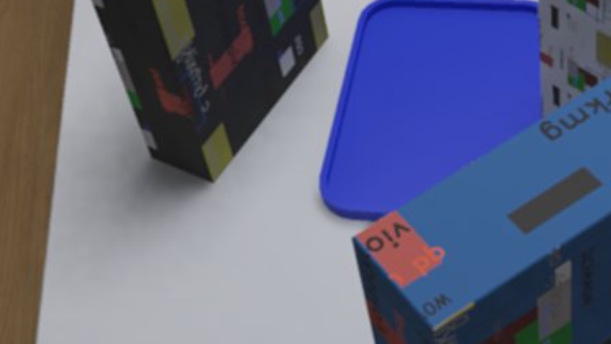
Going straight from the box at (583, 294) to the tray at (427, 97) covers 17in.
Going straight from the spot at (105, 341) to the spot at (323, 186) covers 7in.
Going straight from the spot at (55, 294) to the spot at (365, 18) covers 12in.
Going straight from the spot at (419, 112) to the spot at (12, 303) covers 49in.
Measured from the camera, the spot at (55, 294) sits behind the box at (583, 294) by 14in.
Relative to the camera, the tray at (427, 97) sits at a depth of 40in.
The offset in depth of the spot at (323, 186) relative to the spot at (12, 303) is -45in.
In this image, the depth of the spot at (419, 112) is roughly 39in.
